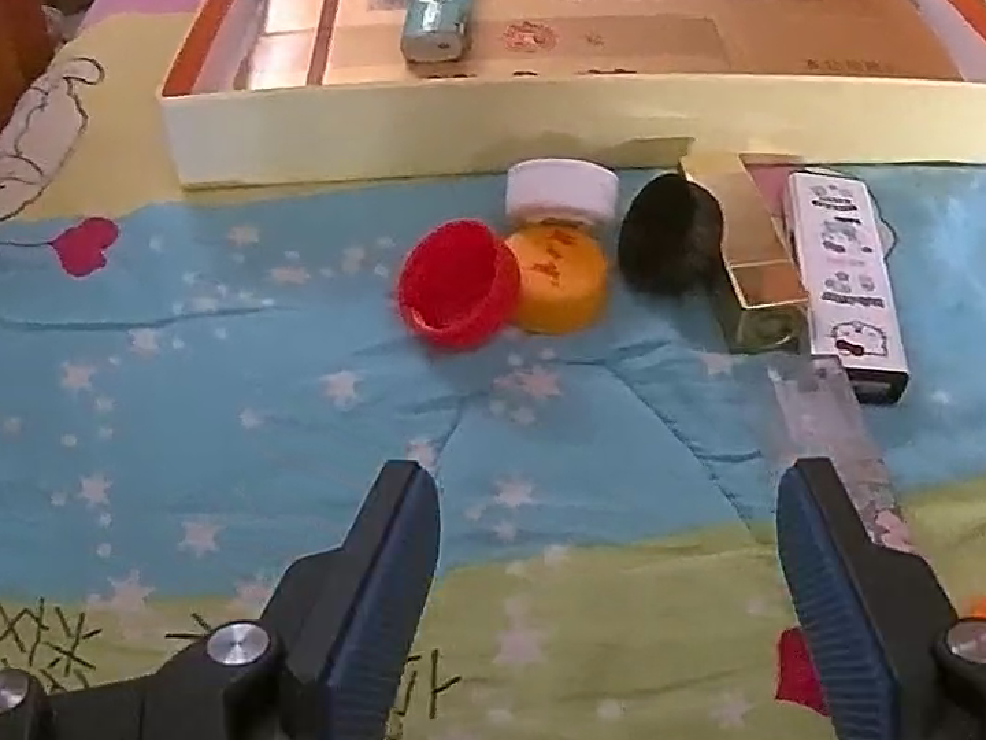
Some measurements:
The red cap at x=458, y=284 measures 3.1 centimeters across.
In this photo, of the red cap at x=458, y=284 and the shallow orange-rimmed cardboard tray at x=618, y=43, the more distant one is the shallow orange-rimmed cardboard tray.
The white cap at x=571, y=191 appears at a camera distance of 21.6 centimeters.
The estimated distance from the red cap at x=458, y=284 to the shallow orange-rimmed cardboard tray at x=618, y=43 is 14.2 centimeters.
